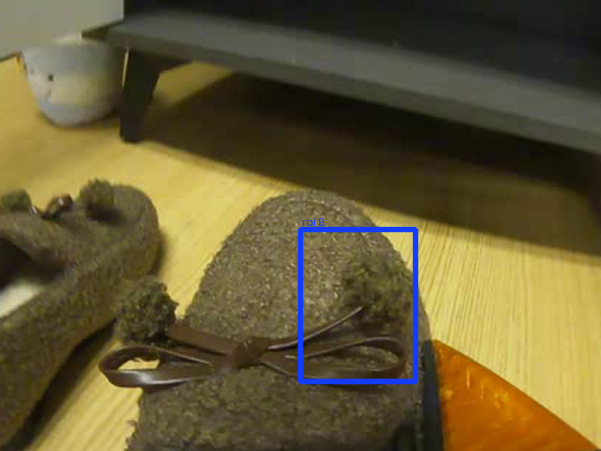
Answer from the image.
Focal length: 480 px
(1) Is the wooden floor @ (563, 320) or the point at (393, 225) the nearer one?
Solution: wooden floor @ (563, 320)
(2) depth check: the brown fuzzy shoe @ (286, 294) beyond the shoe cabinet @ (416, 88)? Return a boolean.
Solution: False
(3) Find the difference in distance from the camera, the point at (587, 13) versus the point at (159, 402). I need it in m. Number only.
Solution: 0.286
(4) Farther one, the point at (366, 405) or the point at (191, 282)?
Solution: point at (191, 282)
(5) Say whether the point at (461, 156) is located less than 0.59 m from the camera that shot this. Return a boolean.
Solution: True
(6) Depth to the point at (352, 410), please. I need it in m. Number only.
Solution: 0.112
